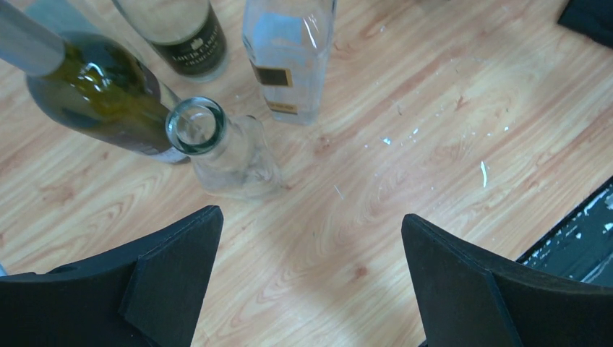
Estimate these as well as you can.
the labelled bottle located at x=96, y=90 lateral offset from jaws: left by 147 millimetres
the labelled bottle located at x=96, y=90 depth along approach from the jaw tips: 94 millimetres
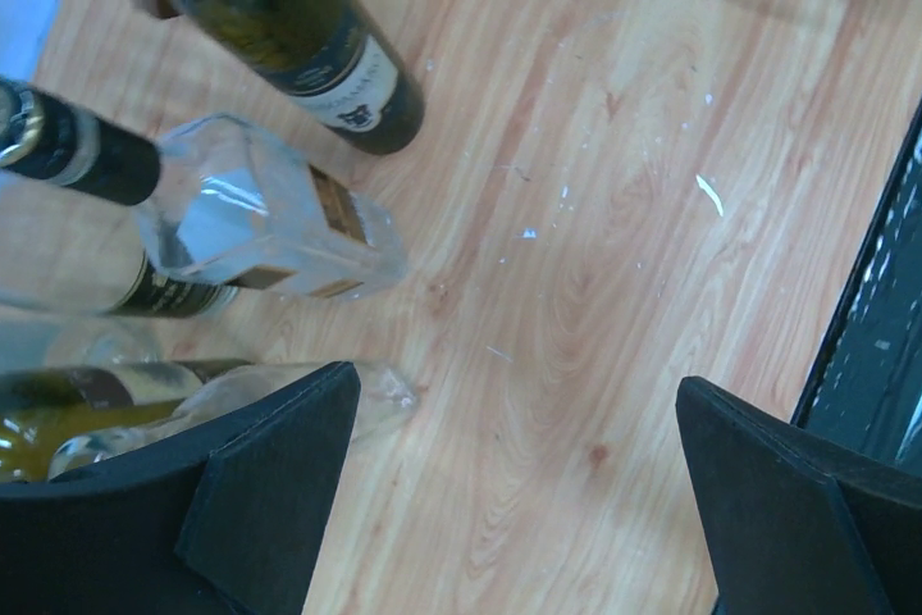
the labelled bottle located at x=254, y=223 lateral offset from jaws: left by 122 millimetres
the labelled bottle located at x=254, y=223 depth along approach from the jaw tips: 110 millimetres
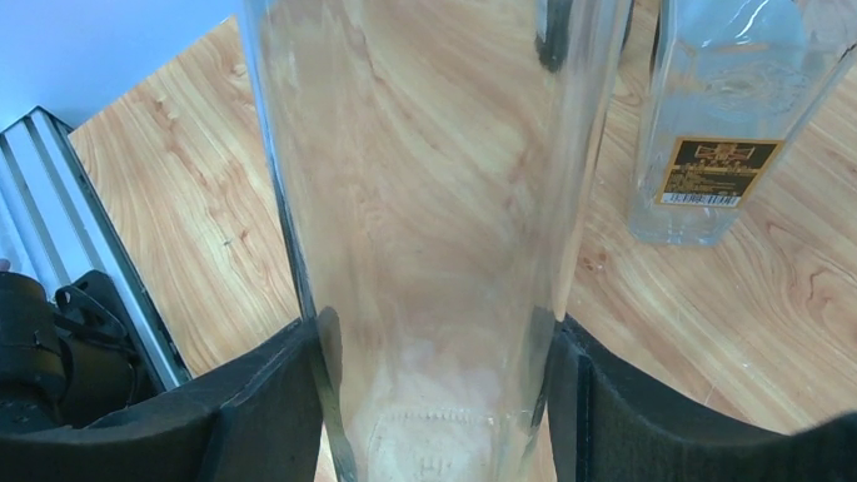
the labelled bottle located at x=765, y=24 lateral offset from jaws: right by 109 millimetres
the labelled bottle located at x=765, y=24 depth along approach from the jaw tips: 95 millimetres
